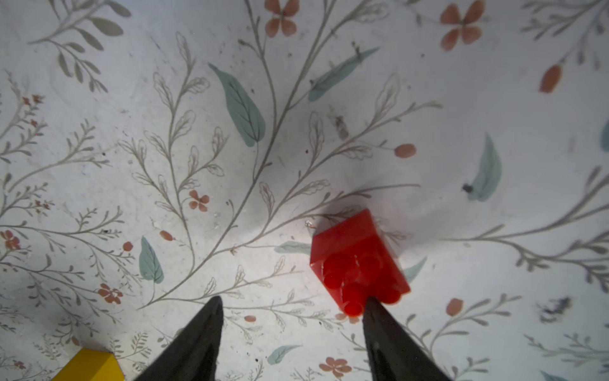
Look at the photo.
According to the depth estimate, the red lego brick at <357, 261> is three inches from the camera.
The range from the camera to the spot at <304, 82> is three inches.
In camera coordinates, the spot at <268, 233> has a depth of four inches.
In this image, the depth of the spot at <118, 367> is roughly seven inches.
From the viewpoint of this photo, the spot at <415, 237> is four inches away.
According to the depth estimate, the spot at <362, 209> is four inches from the camera.
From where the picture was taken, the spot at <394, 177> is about four inches away.
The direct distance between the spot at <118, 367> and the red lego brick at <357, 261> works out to nine inches.
